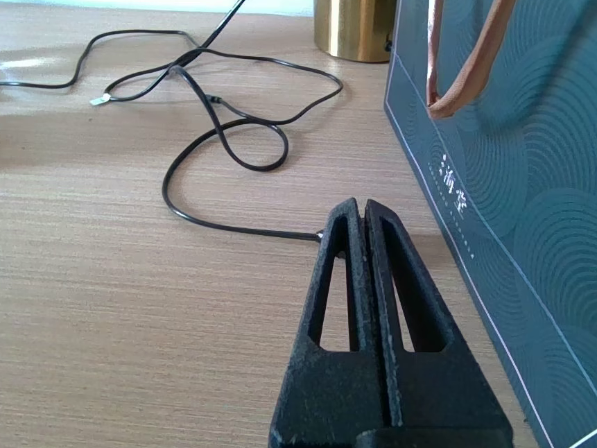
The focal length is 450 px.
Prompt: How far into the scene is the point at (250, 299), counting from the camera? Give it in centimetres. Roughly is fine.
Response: About 28 centimeters

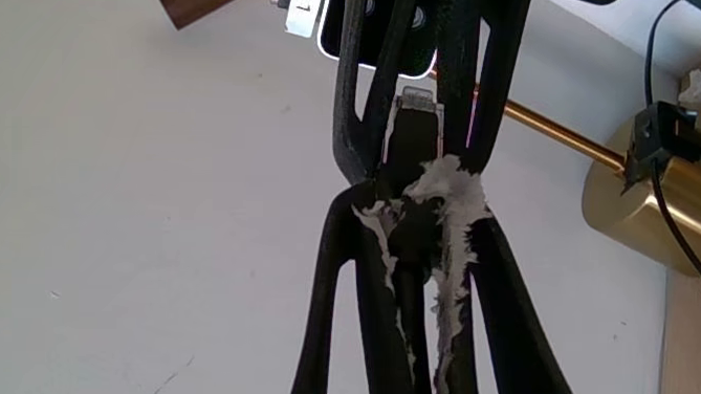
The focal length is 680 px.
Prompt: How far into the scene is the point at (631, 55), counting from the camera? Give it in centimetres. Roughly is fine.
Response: About 80 centimeters

